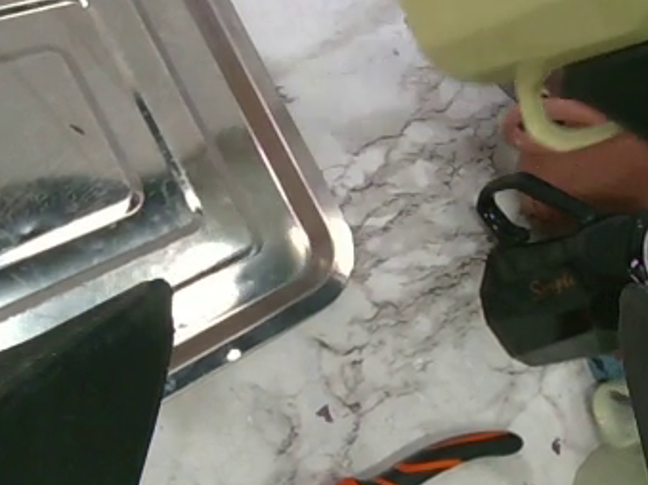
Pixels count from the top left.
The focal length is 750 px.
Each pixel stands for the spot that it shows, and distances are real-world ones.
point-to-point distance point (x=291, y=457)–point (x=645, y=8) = 10.3 inches
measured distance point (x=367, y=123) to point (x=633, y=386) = 12.6 inches
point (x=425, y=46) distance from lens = 11.3 inches
